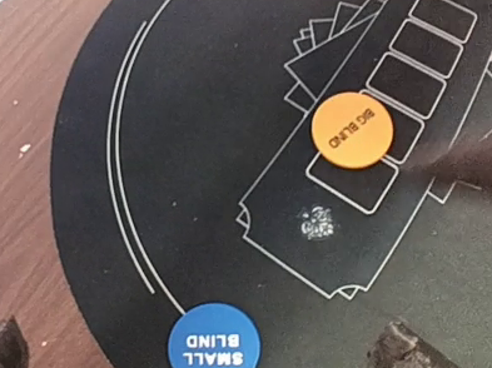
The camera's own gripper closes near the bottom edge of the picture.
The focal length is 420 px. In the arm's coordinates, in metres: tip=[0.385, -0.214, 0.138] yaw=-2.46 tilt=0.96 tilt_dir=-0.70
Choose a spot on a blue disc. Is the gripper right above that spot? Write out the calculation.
Blue disc: pixel (214, 341)
Spot straight below the gripper: (257, 348)
Offset right in the image ≈ -0.023 m
Offset up in the image ≈ 0.005 m
Image right, in the arm's axes = (cos(yaw), sin(yaw)) = (cos(-2.46), sin(-2.46)) = (-0.777, -0.630)
Image up, in the arm's axes = (-sin(yaw), cos(yaw)) = (0.630, -0.777)
Move = offset right × image right + offset up × image up = -0.023 × (-0.777, -0.630) + 0.005 × (0.630, -0.777) = (0.021, 0.011) m
Target = tip + move = (0.385, -0.214) + (0.021, 0.011) = (0.406, -0.203) m
Distance to move = √(0.021² + 0.011²) = 0.024 m
Lined up (within 0.02 m)? 0.024 ≥ 0.02, so no
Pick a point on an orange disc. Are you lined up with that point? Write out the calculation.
Orange disc: pixel (351, 124)
Spot straight below the gripper: (257, 348)
Offset right in the image ≈ 0.062 m
Offset up in the image ≈ 0.122 m
Image right, in the arm's axes = (cos(yaw), sin(yaw)) = (cos(-2.46), sin(-2.46)) = (-0.777, -0.630)
Image up, in the arm's axes = (-sin(yaw), cos(yaw)) = (0.630, -0.777)
Move = offset right × image right + offset up × image up = 0.062 × (-0.777, -0.630) + 0.122 × (0.630, -0.777) = (0.029, -0.134) m
Target = tip + move = (0.385, -0.214) + (0.029, -0.134) = (0.414, -0.348) m
Distance to move = √(0.029² + (-0.134)²) = 0.137 m
Lined up (within 0.02 m)? 0.137 ≥ 0.02, so no
